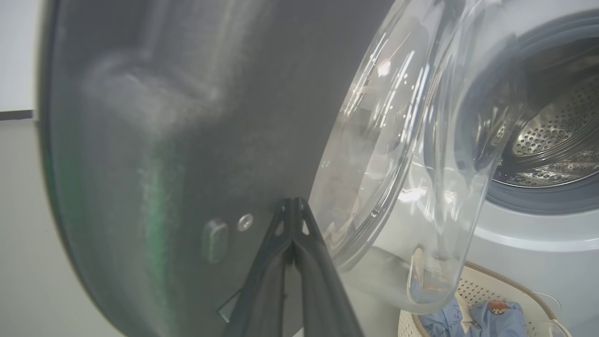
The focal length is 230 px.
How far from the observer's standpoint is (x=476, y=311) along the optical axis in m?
0.486

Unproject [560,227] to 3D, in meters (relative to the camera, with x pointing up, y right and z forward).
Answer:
(-0.088, 0.493, 0.415)

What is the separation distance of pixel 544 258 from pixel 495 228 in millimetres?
105

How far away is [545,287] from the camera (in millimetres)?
463

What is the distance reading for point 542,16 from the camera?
0.980 feet

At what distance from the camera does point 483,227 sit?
1.585 ft

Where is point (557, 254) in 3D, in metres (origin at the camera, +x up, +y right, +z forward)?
(-0.146, 0.506, 0.429)

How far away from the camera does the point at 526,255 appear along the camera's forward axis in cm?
45.8

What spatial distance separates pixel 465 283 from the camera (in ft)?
1.746

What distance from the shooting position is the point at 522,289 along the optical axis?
1.581 ft

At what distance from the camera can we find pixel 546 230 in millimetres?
429

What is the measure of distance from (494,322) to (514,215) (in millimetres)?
236

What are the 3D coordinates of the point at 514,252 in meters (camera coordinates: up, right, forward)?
(-0.149, 0.447, 0.466)

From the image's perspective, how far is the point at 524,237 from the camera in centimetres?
45.1
